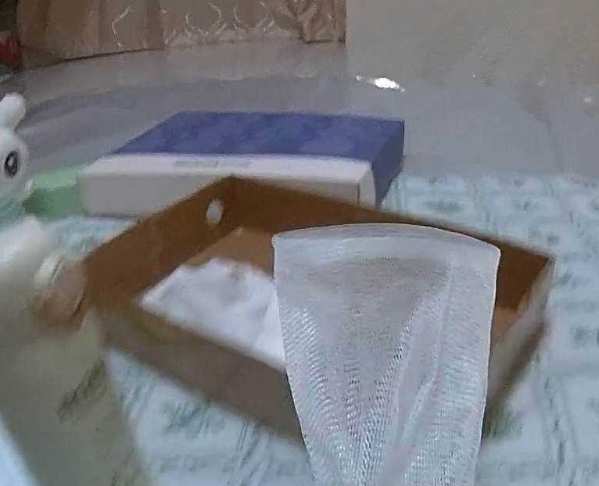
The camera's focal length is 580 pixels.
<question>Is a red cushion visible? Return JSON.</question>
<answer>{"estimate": false}</answer>
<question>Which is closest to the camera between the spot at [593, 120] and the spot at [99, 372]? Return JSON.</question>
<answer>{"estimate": "spot at [99, 372]"}</answer>
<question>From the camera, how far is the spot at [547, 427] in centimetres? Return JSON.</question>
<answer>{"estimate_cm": 34.4}</answer>
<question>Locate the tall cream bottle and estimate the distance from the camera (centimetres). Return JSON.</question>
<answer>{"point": [67, 379], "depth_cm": 24.8}</answer>
